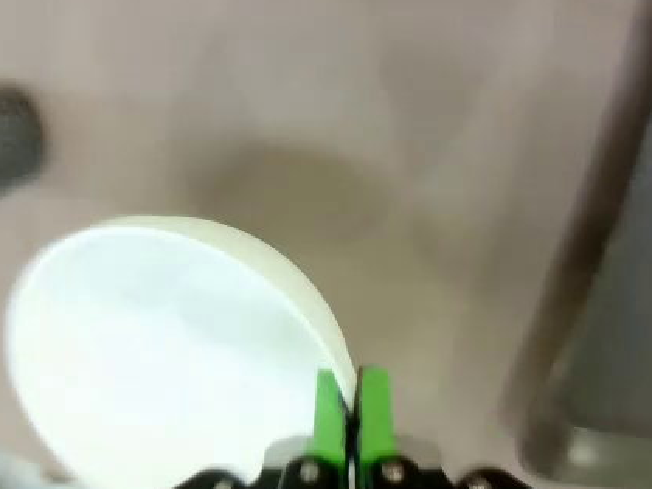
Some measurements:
The depth gap between the spot at pixel (582, 38) and the farther spot at pixel (596, 286) is 3.6 cm.
